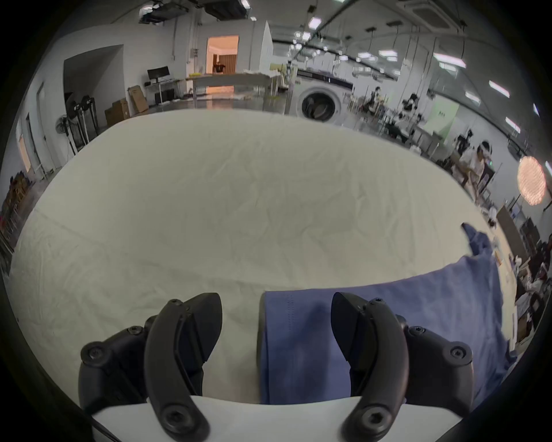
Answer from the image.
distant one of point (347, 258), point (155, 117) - Point (155, 117).
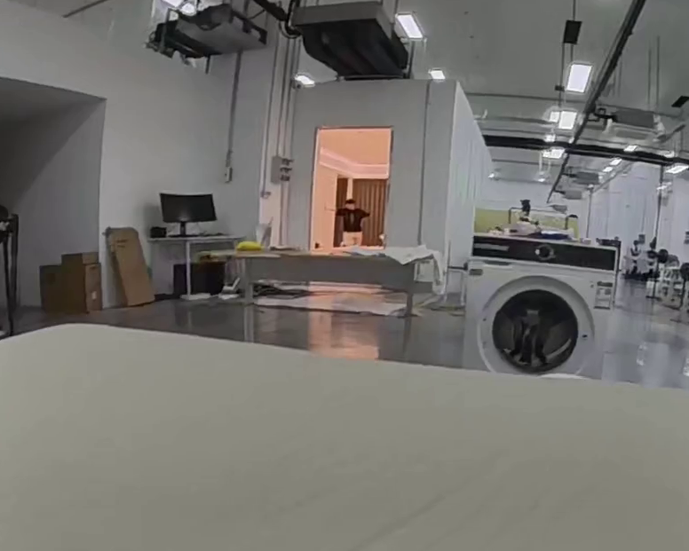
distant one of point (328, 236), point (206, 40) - Point (328, 236).
